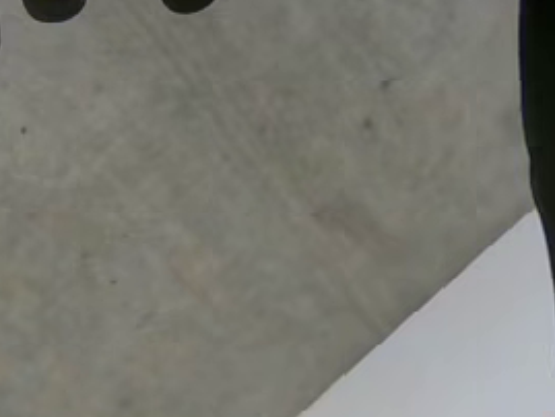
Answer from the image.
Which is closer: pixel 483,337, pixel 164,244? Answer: Pixel 483,337.
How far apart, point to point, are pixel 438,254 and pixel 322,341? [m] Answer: 0.130 m.
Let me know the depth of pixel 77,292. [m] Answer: 0.624 m.
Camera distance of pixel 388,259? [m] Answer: 0.704 m.
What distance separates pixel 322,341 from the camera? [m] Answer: 0.678 m.
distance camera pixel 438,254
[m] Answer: 0.718 m.
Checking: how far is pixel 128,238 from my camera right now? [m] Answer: 0.642 m.
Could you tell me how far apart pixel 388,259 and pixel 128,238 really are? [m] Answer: 0.223 m.
